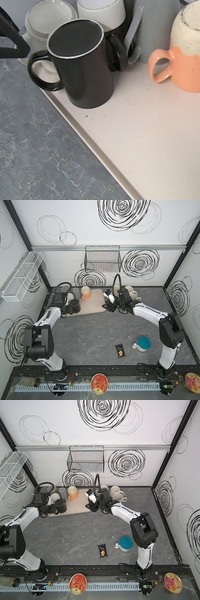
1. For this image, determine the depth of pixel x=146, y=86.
35.1 cm
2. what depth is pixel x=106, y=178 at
27.2 cm
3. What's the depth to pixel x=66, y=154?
30.8 cm
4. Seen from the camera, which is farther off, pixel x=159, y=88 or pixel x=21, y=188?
Pixel x=159, y=88
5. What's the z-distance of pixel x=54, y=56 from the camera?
28.5 cm
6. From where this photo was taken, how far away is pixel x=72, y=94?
33.1 cm
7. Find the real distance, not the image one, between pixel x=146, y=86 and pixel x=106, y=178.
15.8 cm
